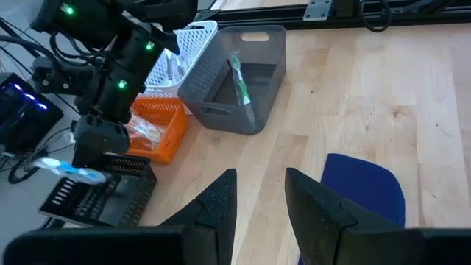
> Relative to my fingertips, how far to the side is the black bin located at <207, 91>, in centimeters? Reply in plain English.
The left/right displacement of the black bin located at <207, 91> relative to the tool tip is 6.9 cm left.
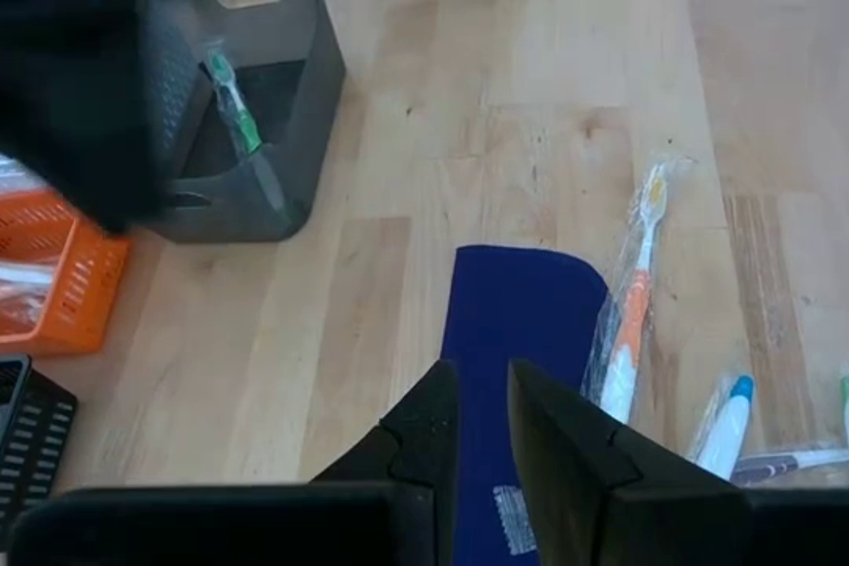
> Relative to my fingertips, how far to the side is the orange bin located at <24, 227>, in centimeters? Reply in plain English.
The left/right displacement of the orange bin relative to the tool tip is 31.3 cm left.
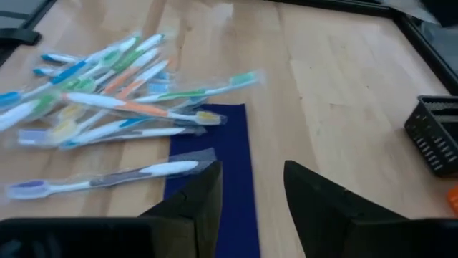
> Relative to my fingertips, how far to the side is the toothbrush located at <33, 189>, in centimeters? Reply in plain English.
The left/right displacement of the toothbrush located at <33, 189> relative to the tool tip is 19.2 cm left.
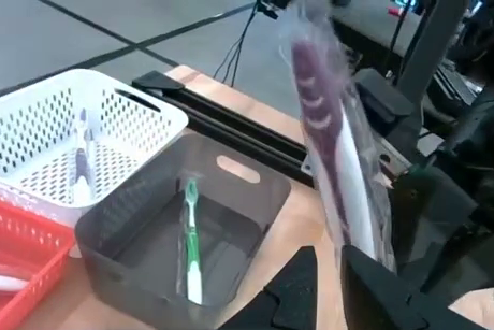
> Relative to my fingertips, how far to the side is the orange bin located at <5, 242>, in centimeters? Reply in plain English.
The left/right displacement of the orange bin relative to the tool tip is 25.6 cm left.
